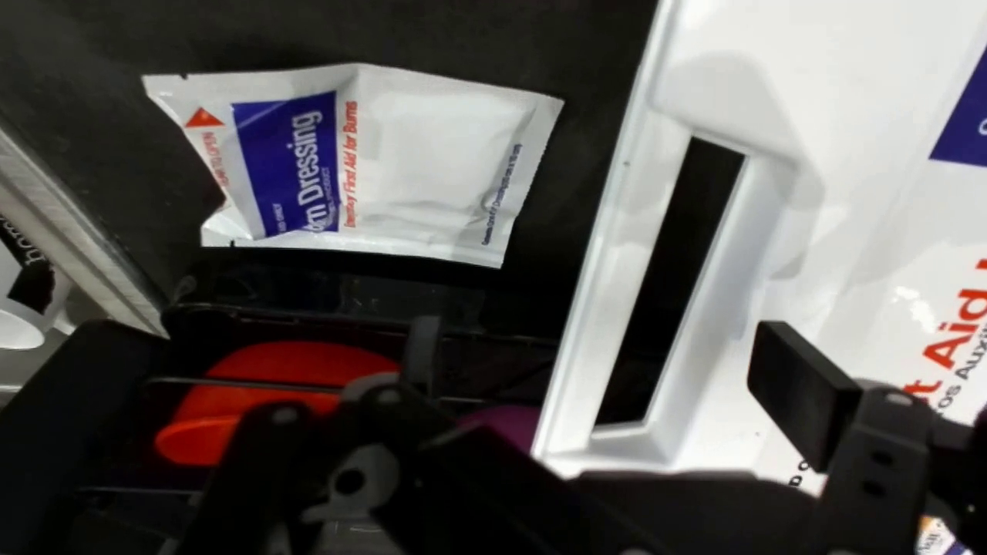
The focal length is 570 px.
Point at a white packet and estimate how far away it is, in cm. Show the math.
Location: (372, 159)
Edge pixels: (195, 148), (534, 173)
Apparent size = √((534 − 195)² + (173 − 148)²) = 340 px
True size ≈ 12.6 cm
Distance from the camera = focal length × true size ÷ apparent size = 570 × 12.6 ÷ 340 = 21.1 cm
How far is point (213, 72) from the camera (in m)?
0.198
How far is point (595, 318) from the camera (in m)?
0.179
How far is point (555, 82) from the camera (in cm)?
20.1
